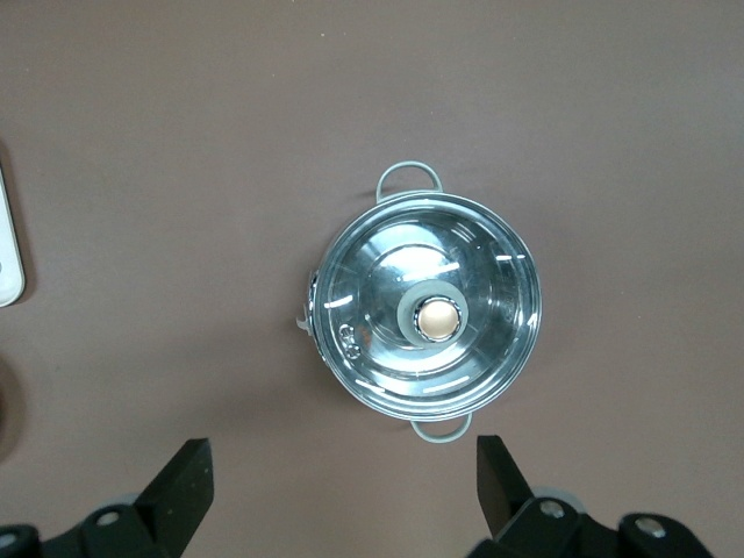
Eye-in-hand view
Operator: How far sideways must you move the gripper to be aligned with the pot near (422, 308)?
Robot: 5.8 centimetres right
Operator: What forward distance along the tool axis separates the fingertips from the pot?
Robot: about 25.8 centimetres
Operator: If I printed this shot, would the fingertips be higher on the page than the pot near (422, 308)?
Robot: no
